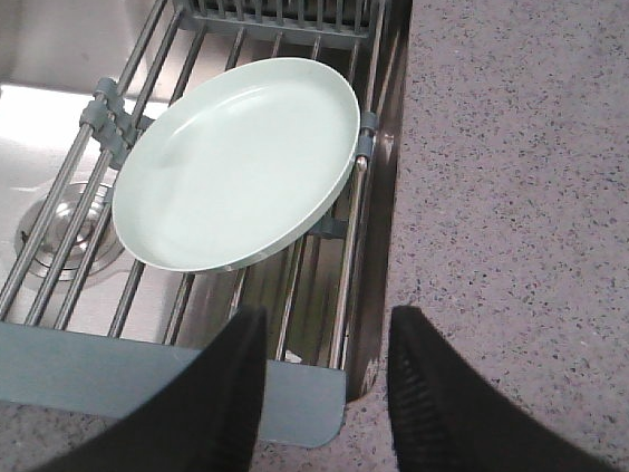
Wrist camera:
Q1. At what distance from the camera does the surface at column 11, row 359 appear?
1: 432 millimetres 2: 267 millimetres
A1. 2

Q2. Give the depth of the surface at column 493, row 143 relative to the camera.
1: 179 millimetres 2: 637 millimetres 3: 1201 millimetres 4: 337 millimetres
A2. 4

Q3. Looking at this photo, what's the depth of the surface at column 311, row 469?
1: 76 millimetres 2: 252 millimetres 3: 42 millimetres 4: 139 millimetres
A3. 2

Q4. Pick the nearer of the surface at column 321, row 50 and the surface at column 161, row 450.
1: the surface at column 161, row 450 2: the surface at column 321, row 50
A4. 1

